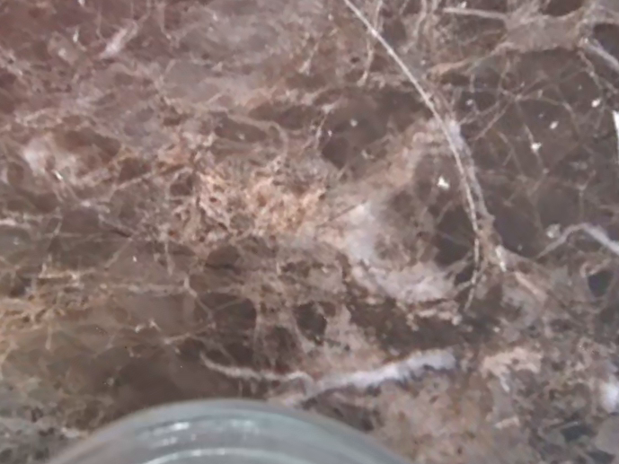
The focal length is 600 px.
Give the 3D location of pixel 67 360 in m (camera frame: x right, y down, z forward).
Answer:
(-0.059, 0.029, 0.136)

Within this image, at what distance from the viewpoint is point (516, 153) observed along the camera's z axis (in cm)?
17.5

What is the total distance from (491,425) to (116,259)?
0.099 metres

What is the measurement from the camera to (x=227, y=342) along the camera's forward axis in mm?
145

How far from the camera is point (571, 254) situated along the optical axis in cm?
16.8

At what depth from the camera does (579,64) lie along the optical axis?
18.8cm

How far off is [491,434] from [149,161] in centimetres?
10.6

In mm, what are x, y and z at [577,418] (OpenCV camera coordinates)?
(62, 43, 155)

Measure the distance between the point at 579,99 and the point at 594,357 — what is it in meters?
0.067

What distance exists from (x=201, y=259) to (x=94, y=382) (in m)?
0.038

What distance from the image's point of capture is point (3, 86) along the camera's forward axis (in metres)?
0.155

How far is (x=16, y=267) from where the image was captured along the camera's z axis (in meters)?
0.141

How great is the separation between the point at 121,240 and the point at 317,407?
0.062 metres

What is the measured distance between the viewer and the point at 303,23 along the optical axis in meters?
0.177

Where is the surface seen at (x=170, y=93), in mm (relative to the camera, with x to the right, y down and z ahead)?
(-39, -35, 163)

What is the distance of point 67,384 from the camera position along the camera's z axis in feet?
0.441

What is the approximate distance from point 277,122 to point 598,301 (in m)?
0.092

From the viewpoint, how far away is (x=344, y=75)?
174 millimetres
